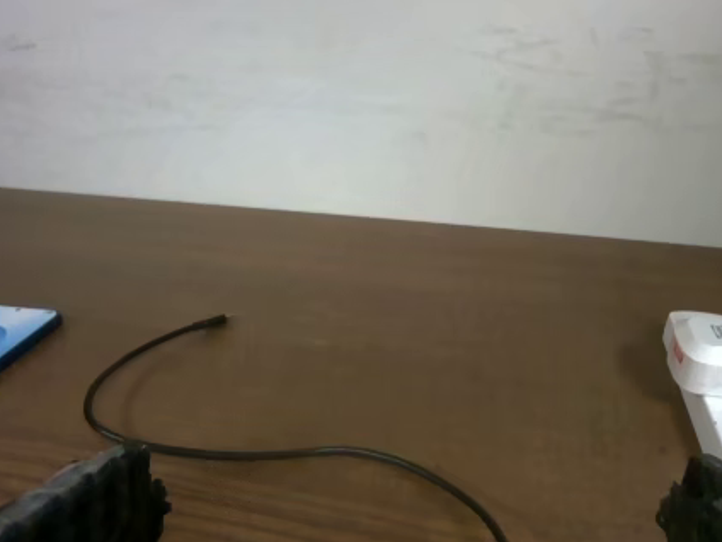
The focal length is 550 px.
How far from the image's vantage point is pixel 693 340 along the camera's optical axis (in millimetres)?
325

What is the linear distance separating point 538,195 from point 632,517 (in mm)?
382

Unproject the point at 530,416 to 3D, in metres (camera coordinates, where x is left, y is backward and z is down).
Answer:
(-0.111, -0.352, 0.095)

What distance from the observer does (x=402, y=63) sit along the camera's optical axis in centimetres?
56.5

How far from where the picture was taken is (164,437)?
1.155ft

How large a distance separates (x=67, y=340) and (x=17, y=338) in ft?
0.104

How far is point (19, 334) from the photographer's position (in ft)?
1.448

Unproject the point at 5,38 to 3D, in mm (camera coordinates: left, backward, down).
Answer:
(393, -659, -260)

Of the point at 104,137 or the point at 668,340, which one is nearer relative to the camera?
the point at 668,340

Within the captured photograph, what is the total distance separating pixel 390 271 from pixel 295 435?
0.735 feet

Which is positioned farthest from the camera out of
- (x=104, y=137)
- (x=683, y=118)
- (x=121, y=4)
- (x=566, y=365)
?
(x=104, y=137)

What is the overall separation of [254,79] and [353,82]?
109 mm

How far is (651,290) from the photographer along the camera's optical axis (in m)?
0.489

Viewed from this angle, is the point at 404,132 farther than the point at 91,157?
No

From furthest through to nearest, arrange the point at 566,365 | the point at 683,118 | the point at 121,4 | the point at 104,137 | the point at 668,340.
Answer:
the point at 104,137 > the point at 121,4 > the point at 683,118 > the point at 566,365 > the point at 668,340

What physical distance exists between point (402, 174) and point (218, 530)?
42.5 centimetres

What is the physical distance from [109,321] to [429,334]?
10.26 inches

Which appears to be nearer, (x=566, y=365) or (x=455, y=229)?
(x=566, y=365)

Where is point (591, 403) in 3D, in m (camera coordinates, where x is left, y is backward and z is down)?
(-0.157, -0.360, 0.090)

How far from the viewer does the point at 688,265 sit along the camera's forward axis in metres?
0.532

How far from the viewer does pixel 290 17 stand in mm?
571

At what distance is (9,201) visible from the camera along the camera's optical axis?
2.334ft

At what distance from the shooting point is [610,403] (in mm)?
360
